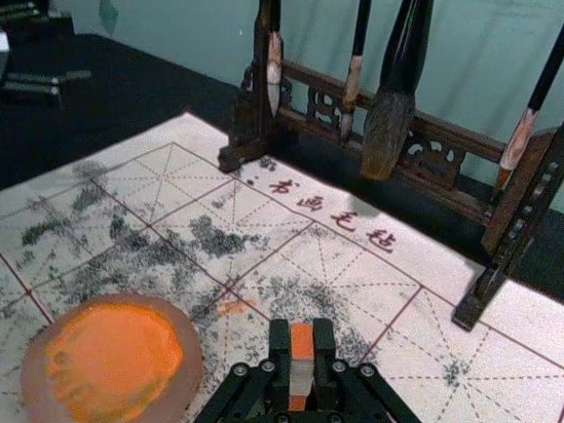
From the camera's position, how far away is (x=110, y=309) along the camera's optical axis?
0.25 metres

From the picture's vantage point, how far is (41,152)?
42.3cm

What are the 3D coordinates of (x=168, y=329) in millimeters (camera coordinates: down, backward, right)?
(70, -243, -68)

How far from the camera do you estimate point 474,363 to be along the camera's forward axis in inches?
9.76

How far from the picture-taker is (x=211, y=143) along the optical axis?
17.51 inches

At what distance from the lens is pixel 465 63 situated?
0.36 m

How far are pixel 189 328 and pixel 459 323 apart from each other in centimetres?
17.6

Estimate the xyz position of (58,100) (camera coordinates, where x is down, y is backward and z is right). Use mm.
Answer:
(-82, -292, -164)

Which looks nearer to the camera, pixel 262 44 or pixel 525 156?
pixel 525 156

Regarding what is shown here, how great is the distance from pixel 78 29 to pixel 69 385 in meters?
0.78

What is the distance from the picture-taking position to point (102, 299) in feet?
0.86

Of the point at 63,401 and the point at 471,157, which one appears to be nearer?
the point at 63,401

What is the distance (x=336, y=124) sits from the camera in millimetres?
337

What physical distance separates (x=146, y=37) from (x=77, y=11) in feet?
0.72

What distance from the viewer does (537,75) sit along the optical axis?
0.33 metres

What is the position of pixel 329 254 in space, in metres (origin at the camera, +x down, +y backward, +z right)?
(0.033, -0.315, 0.037)

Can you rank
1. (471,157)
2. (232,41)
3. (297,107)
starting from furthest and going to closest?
1. (232,41)
2. (297,107)
3. (471,157)

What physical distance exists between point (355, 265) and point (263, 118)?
17.4 centimetres

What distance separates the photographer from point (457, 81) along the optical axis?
1.219 ft

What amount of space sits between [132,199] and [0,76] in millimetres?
136

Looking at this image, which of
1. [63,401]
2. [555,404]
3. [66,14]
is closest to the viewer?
[63,401]

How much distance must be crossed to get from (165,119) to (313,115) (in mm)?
217

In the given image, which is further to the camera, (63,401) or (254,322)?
(254,322)
